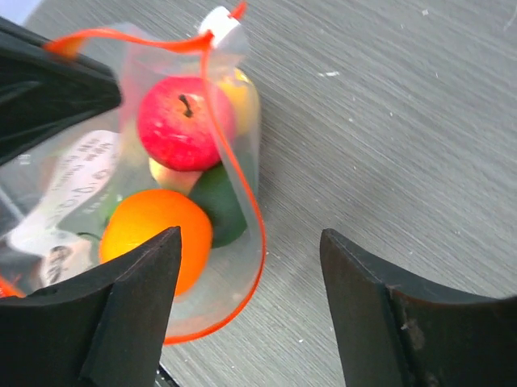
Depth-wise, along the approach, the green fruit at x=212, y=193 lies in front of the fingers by eighty millimetres.
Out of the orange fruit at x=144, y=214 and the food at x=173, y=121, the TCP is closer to the orange fruit.
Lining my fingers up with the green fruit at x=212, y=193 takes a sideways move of thirty millimetres to the left.
